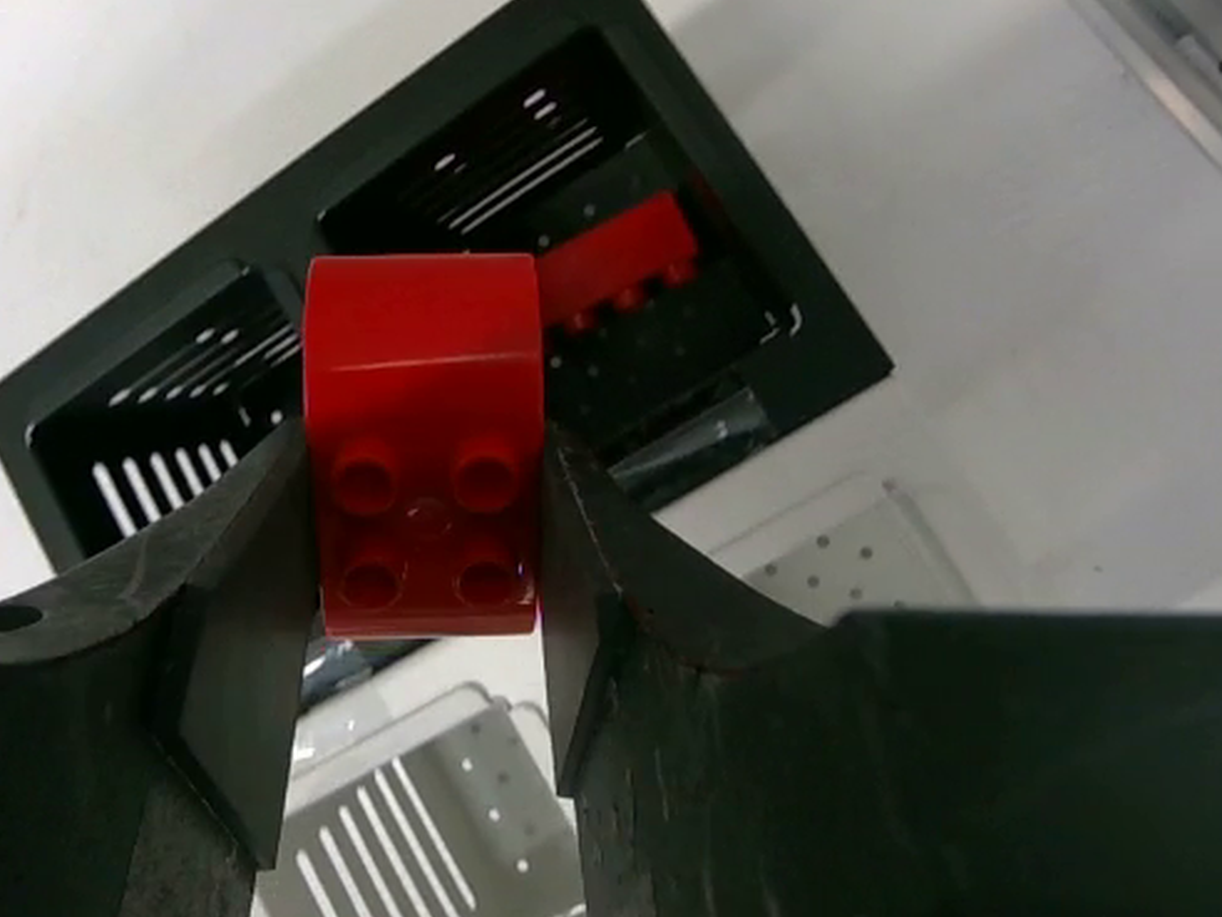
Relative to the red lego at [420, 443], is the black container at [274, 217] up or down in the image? Up.
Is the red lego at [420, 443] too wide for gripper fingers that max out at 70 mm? No.
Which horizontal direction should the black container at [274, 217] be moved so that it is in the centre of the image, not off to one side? Right.
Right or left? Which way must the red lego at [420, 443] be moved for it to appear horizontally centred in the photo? Right.
